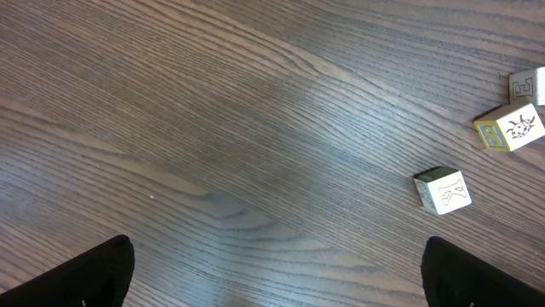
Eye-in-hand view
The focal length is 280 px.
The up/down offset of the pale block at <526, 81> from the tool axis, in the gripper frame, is 0.025 m up.
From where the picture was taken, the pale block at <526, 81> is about 0.232 m away.
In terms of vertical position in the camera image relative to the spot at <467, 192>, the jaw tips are further down.
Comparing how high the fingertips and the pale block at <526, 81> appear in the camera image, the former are lower.
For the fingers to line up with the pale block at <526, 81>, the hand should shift 0.215 m right.
